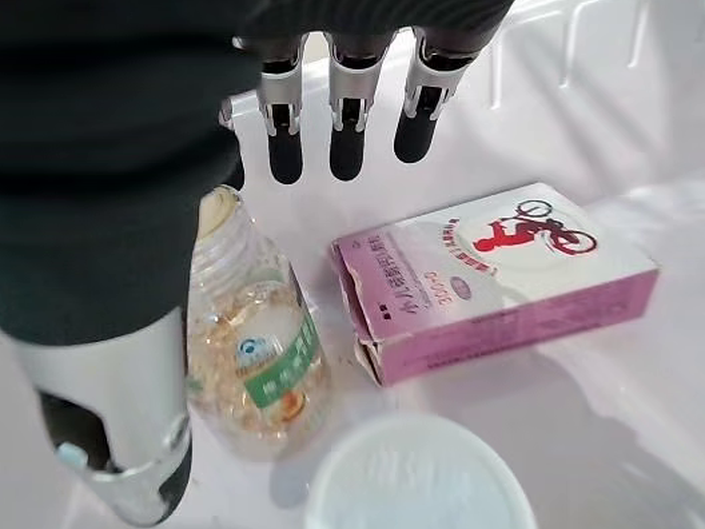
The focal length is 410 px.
Sanity check: how long is the pink medicine box seen at (490, 281) really, in cm?

Maybe 11.2 centimeters.

How far away from the viewer does the pink medicine box seen at (490, 281) sit, in cm?

It's roughly 16.5 centimeters from the lens.

